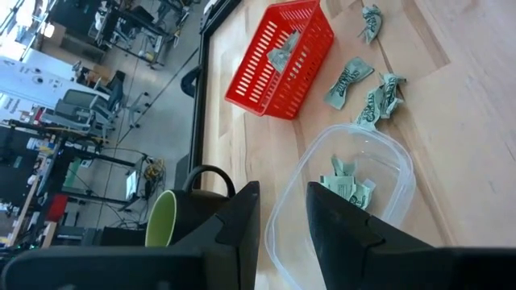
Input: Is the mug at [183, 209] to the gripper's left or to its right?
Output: Looks like left.
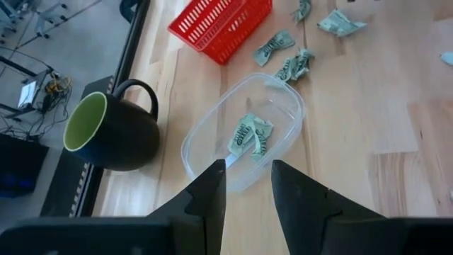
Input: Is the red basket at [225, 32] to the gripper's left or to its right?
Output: Looks like left.
